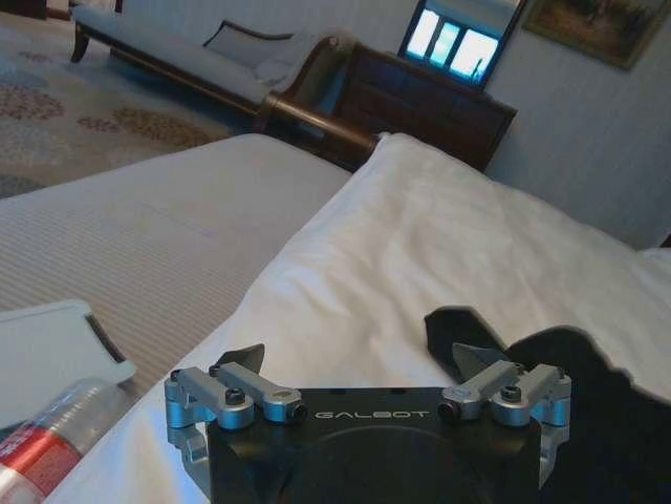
### what is distance of the surface at <655, 34> to the camera
Answer in cm. A rough figure will do. Reply in plain English.
Looks like 276 cm.

### Work out whether the surface at <337, 261> or the surface at <458, 29> is the more distant one. Reply in plain English.
The surface at <458, 29>, I'd say.

### The surface at <108, 442> is how far from the camera in cm? A rough figure will do. Reply in plain English.
Approximately 25 cm.

### the depth at the surface at <653, 149> in cm? A rough figure will do. Reply in plain English.
It's 301 cm away.

### Quick one: depth of the surface at <92, 247> in cm? A rough figure will do. Reply in plain English.
60 cm or so.

### Distance from camera to the surface at <393, 193>: does it exceed 180 cm? Write 1 for yes and 0 for no.
0

### I'm wondering how far the surface at <108, 442> is from the surface at <655, 34>. Answer in cm. A rough figure will do. Reply in plain English.
I get 374 cm.

### Checking: how far is the surface at <653, 149> from the surface at <92, 247> in cm? A rough figure will do. Reply in plain English.
I'd say 368 cm.

